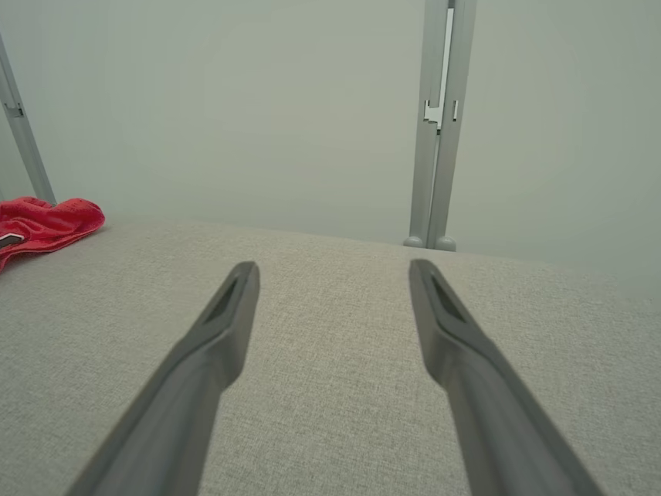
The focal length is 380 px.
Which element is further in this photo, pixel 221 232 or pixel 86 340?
pixel 221 232

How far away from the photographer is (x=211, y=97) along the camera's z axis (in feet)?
2.195

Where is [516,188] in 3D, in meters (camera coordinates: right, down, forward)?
(0.303, -0.098, 0.626)

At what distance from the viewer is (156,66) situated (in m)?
0.664

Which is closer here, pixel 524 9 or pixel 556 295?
pixel 556 295

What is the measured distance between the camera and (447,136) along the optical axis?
24.36 inches

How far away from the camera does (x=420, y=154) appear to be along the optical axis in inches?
25.17

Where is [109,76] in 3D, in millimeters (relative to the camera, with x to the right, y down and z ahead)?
(-419, -326, 693)

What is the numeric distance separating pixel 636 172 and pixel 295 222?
55.9 cm

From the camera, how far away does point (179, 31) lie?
0.628m

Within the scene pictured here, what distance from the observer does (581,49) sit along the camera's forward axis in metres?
0.514

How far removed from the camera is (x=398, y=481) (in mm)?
197

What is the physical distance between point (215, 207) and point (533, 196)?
0.585 meters

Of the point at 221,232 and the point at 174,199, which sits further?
the point at 174,199

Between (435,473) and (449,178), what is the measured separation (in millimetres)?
527

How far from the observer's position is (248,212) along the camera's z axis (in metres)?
0.762

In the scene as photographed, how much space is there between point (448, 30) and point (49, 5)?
0.708 m

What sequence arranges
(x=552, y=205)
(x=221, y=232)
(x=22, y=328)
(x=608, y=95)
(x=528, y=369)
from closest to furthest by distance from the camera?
(x=528, y=369) < (x=22, y=328) < (x=221, y=232) < (x=608, y=95) < (x=552, y=205)

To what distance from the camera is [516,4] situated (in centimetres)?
51.3

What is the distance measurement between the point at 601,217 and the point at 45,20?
1036 mm

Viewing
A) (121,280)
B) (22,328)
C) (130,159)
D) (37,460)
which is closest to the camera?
(37,460)

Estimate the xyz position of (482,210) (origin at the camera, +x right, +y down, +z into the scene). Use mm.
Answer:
(260, -64, 658)

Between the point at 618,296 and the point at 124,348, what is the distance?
16.52 inches
